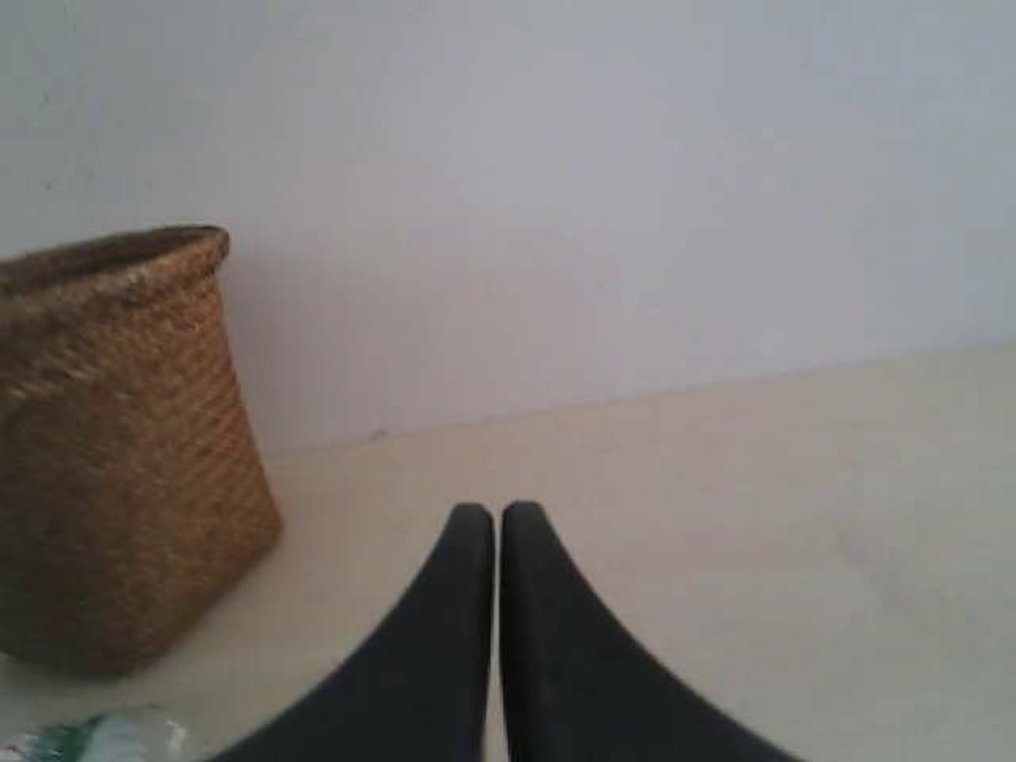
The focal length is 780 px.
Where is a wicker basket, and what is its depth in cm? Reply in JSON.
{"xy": [138, 507], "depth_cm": 48.3}
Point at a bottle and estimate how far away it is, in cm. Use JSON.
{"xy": [138, 734], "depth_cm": 44.9}
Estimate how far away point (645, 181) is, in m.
0.647
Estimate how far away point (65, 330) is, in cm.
44.4
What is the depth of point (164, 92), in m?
0.633
